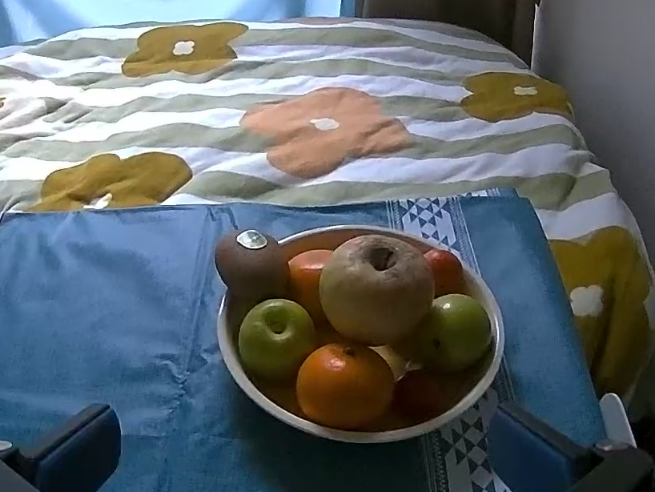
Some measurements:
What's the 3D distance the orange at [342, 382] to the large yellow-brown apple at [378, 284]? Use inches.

That's roughly 2.4 in.

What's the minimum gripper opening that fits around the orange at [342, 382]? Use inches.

About 2.3 in across.

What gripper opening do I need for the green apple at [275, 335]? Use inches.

Best guess: 1.9 in.

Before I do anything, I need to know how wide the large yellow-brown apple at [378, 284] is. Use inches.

Somewhere near 2.7 in.

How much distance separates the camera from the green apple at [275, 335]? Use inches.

The green apple at [275, 335] sits about 14.9 in away.

